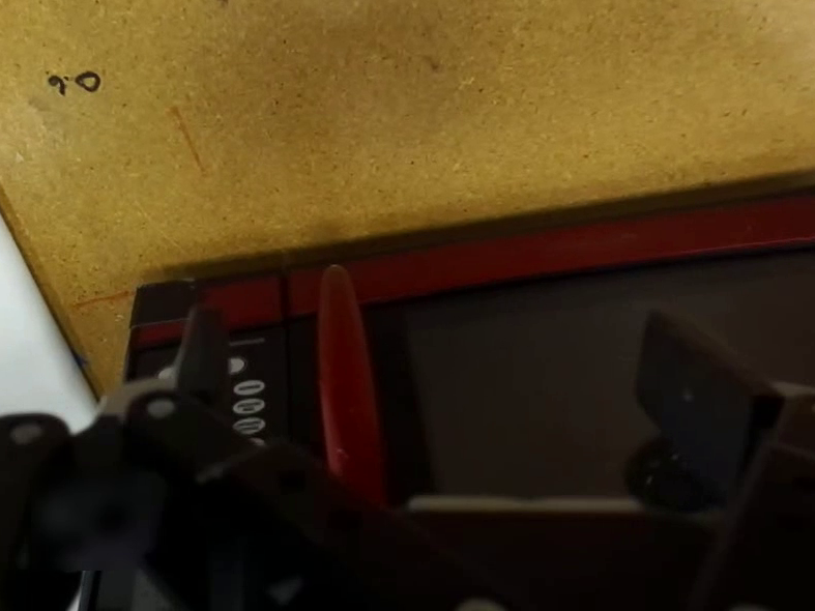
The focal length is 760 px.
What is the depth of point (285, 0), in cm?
41.5
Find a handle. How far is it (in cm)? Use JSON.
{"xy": [347, 382], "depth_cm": 36.2}
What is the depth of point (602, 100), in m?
0.456
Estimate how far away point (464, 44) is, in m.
0.432
